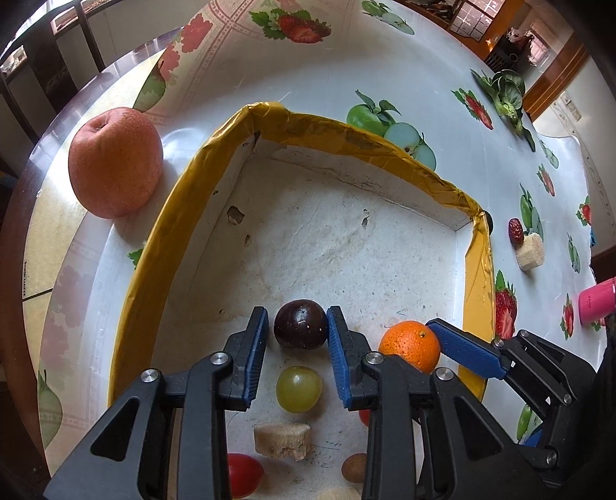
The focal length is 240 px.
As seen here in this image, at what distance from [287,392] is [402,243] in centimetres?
12.2

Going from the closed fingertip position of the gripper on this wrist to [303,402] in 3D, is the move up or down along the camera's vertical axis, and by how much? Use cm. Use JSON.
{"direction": "down", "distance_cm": 4.0}

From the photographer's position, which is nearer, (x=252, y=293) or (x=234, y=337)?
(x=234, y=337)

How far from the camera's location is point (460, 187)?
0.18m

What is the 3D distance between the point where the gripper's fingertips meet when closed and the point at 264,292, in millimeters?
22

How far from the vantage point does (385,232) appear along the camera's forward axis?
0.16m

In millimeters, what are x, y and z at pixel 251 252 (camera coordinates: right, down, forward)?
(-27, 0, 137)

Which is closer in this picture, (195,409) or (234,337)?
(195,409)

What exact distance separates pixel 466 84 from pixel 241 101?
1.084 ft

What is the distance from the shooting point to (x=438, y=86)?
0.20 metres

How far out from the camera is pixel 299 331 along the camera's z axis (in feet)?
0.35

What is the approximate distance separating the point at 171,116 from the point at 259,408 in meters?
0.22

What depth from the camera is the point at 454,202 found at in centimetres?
14.4

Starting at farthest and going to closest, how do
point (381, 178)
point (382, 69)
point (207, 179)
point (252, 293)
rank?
point (382, 69), point (381, 178), point (252, 293), point (207, 179)

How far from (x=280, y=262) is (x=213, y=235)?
0.141 feet

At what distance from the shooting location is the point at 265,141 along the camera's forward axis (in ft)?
0.45

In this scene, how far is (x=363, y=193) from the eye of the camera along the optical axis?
0.525 ft

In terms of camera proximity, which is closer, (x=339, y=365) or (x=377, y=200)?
(x=339, y=365)

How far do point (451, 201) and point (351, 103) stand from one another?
11.9 cm

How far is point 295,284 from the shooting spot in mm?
136

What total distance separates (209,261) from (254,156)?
7.6cm

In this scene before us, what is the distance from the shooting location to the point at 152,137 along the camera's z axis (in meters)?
0.11

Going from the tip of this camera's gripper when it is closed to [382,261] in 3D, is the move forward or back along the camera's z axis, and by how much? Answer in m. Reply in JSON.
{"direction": "forward", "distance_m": 0.019}

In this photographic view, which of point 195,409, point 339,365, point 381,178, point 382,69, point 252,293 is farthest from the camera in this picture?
point 382,69

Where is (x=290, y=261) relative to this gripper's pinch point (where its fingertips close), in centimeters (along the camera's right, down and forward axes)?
(-0.3, -2.9, 0.9)

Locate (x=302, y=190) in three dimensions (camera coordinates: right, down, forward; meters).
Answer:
(0.004, -0.041, 0.153)

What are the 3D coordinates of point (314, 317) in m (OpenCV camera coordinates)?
(0.008, 0.031, 0.109)
